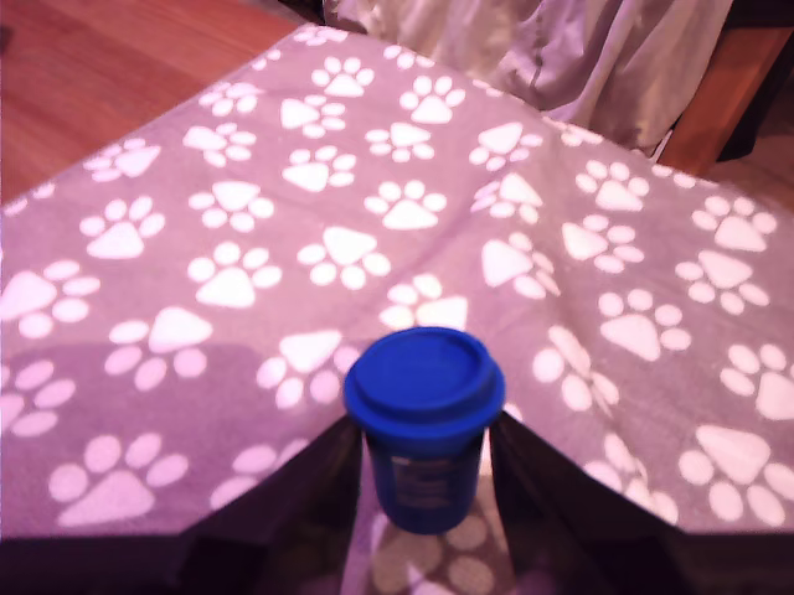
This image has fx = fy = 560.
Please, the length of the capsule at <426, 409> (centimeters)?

about 4.6 cm

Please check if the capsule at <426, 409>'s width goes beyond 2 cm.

yes

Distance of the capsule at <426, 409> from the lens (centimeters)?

about 10.7 cm

